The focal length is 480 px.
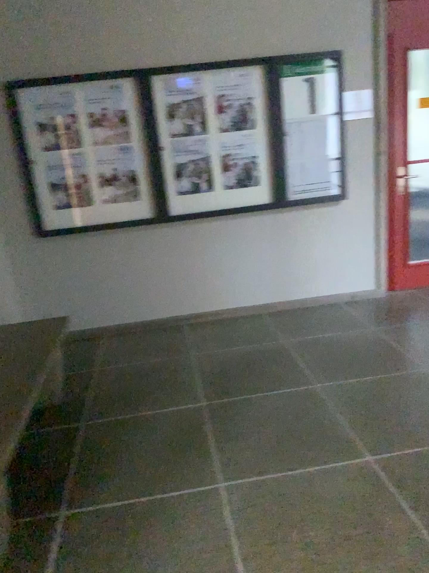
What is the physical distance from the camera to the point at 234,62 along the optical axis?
3590mm

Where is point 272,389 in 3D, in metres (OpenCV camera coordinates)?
(0.35, 0.64, 2.80)

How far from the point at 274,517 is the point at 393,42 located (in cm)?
363

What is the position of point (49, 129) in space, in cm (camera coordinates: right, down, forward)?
(-121, -111, 351)

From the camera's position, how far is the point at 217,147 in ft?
12.3

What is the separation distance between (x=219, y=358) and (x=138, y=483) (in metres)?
1.28

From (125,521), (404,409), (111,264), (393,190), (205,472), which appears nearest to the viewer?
(125,521)

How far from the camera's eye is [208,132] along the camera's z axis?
3.69 meters

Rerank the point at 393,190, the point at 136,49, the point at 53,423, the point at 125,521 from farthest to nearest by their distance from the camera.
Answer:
1. the point at 393,190
2. the point at 136,49
3. the point at 53,423
4. the point at 125,521

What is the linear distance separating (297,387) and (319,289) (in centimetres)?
154

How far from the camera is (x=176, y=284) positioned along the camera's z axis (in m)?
3.97

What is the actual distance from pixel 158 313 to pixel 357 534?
2558 mm

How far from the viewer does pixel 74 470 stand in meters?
2.24

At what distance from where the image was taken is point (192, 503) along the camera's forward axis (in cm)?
196

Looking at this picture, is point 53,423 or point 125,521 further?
point 53,423

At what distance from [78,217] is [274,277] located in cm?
169

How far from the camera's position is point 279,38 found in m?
3.59

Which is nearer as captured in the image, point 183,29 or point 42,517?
point 42,517

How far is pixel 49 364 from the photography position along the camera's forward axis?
2.95 metres

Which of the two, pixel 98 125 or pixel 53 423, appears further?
pixel 98 125

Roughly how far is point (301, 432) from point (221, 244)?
6.37ft

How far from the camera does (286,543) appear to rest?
1732mm

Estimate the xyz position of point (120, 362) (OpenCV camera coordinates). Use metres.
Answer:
(-0.65, 0.58, 3.35)
